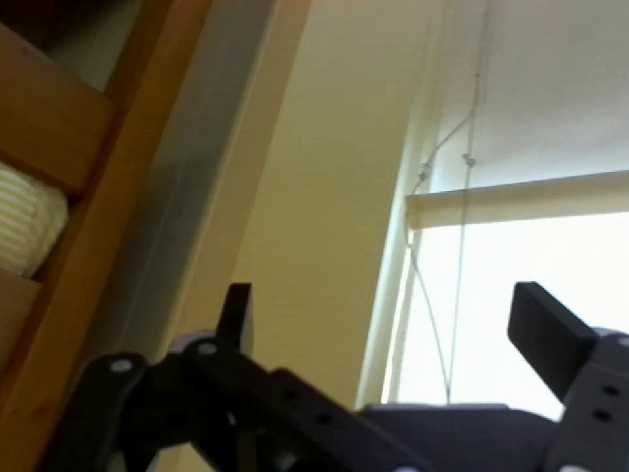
[request] Let me know the depth of the spot at pixel (590, 235).
A: 26.5 centimeters
B: 14.5 centimeters
[reply] A
[request] Let me know the depth of the spot at pixel (178, 57).
A: 47.2 centimeters
B: 25.2 centimeters
[reply] A
[request] Let me know the depth of the spot at pixel (565, 389).
A: 13.2 centimeters
B: 6.4 centimeters
C: 3.1 centimeters
[reply] A
[request] Let me know the depth of the spot at pixel (174, 368).
A: 11.3 centimeters
B: 19.7 centimeters
C: 34.5 centimeters
D: 6.4 centimeters
[reply] A
[request] Let me know the depth of the spot at pixel (174, 195).
A: 80.1 centimeters
B: 56.1 centimeters
C: 39.3 centimeters
D: 114.4 centimeters
[reply] B
[request] Let me know the depth of the spot at pixel (295, 254).
A: 130.0 centimeters
B: 38.2 centimeters
C: 70.5 centimeters
D: 240.0 centimeters
[reply] B
